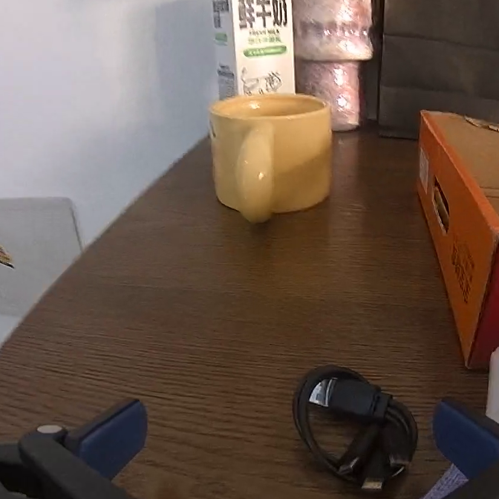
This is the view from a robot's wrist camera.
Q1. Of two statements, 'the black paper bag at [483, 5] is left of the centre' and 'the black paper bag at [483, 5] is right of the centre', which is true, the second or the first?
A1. the second

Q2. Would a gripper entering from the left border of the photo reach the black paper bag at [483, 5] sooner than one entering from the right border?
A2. no

